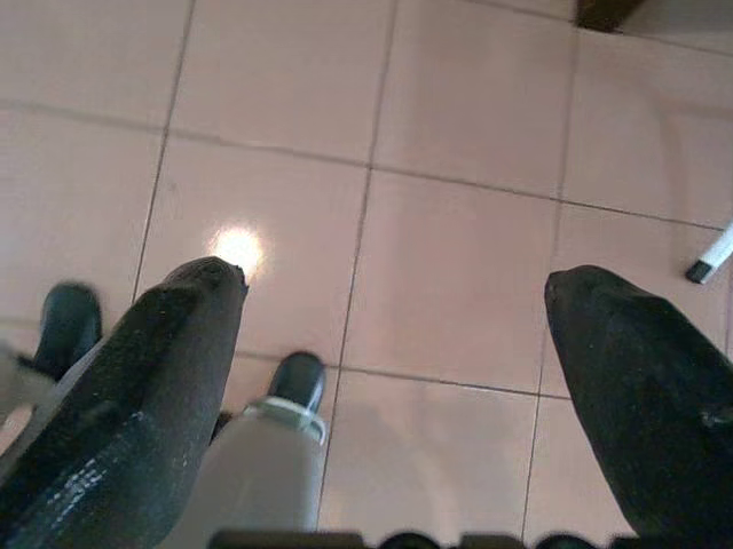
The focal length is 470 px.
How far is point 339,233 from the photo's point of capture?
65.2cm

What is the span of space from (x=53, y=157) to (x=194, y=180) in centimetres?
19.2

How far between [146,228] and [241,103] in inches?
8.65

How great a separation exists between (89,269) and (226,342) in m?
0.630

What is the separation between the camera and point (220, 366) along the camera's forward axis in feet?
0.288

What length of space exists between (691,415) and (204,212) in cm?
64.3

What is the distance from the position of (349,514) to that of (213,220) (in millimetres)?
441

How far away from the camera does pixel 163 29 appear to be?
662mm

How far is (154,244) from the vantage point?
2.065 feet

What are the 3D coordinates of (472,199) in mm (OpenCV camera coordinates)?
(158, -97, 672)

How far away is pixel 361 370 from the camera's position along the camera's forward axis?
0.637m

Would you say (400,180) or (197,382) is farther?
(400,180)

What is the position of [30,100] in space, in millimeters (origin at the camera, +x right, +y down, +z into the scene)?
(-460, -229, 637)

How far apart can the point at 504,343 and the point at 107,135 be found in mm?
629

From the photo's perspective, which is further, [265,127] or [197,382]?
[265,127]

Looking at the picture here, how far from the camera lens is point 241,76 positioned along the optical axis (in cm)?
66.2

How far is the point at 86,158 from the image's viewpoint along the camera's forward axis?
0.635 metres

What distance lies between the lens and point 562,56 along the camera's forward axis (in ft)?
2.357

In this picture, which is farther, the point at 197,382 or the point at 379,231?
the point at 379,231

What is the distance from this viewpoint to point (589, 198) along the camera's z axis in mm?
691

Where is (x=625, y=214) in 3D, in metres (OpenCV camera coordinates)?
(0.396, -0.078, 0.694)
